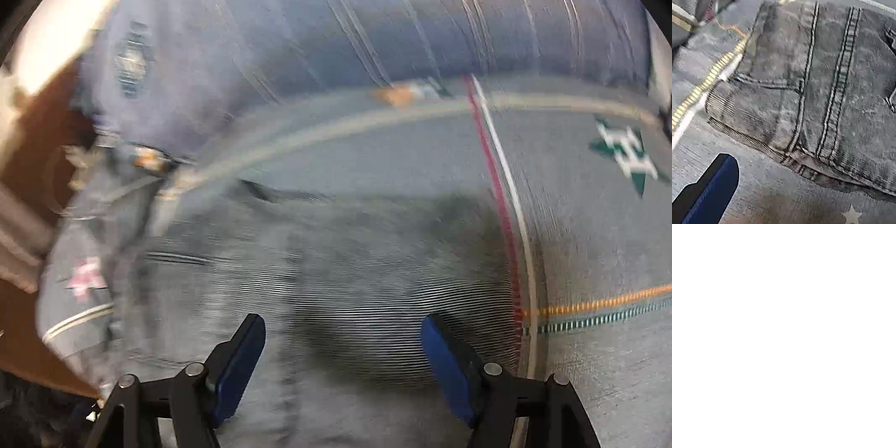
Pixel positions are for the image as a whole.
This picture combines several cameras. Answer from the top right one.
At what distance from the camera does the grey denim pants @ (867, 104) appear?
19.2 centimeters from the camera.
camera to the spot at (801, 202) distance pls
18.7 centimeters, roughly.
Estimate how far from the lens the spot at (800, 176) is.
Around 19.6 centimeters.
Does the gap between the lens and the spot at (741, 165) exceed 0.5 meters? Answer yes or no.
No.
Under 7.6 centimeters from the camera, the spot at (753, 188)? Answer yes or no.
No.
